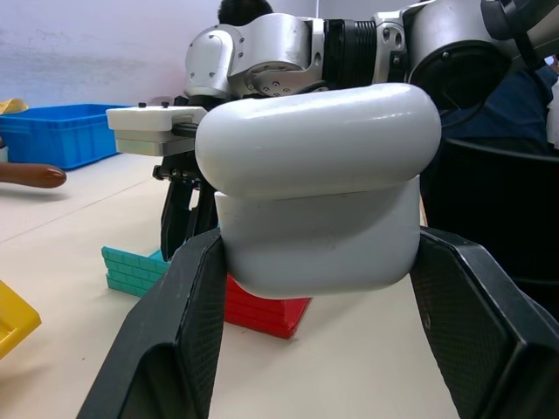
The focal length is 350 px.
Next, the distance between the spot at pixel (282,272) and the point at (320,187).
It comes to 2.5 cm.
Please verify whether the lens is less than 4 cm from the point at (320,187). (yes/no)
no
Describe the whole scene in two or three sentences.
A gripper with two dark jaws holds a glossy white object with a rounded top above a pale tabletop. Behind it are red and teal pieces with a brick-like pattern, part of a yellow item, and a blue plastic bin. A white and silver robot arm with black parts extends across the background.
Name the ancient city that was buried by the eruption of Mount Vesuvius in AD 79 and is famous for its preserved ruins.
Pompeii
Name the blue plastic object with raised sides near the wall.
It is a blue plastic storage bin.
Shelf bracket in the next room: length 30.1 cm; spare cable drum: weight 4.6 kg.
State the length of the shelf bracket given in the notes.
30.1 cm
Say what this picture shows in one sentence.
It shows a robot gripper holding a smooth white object over a light table, with another robot arm and some colourful items behind it.
